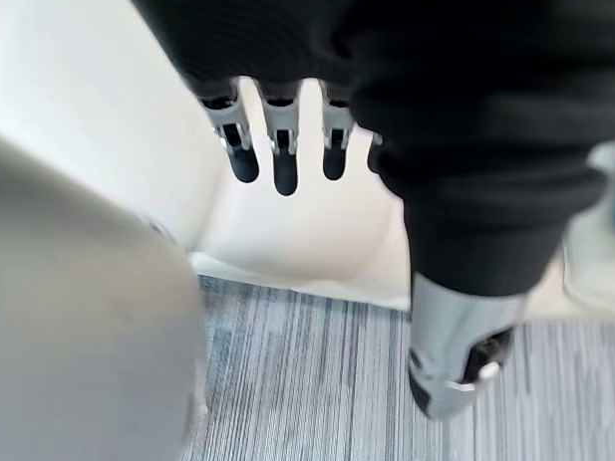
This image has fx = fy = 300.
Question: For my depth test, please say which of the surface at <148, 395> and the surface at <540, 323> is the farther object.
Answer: The surface at <540, 323>

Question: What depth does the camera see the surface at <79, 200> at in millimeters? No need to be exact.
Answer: 175 millimetres

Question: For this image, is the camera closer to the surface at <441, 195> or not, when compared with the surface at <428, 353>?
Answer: Yes

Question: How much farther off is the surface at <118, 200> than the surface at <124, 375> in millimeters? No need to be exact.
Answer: 65 millimetres

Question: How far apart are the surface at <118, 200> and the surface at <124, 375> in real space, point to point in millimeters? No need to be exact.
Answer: 127 millimetres

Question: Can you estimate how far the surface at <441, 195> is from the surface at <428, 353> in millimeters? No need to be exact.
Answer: 51 millimetres

